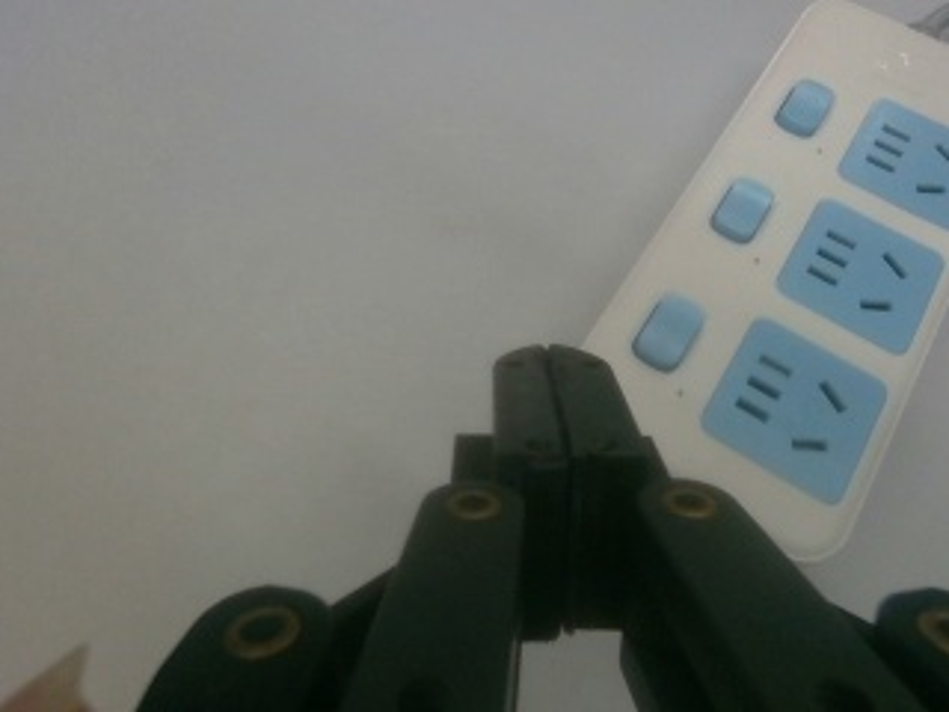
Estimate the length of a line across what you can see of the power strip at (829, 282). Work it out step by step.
Physical span ≈ 6.9 cm
Edge pixels: (672, 212), (935, 329)
Span in the image = √((935 − 672)² + (329 − 212)²) = 288 px
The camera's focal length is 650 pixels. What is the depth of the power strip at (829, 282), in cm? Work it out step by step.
Distance = focal length × physical span ÷ span in the image = 650 × 6.9 ÷ 288 = 15.6 cm
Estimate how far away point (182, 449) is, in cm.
17.0
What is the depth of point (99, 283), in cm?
18.8
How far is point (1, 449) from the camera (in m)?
0.169
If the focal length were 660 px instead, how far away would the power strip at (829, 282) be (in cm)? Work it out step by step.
Distance = focal length × physical span ÷ span in the image = 660 × 6.9 ÷ 288 = 15.8 cm
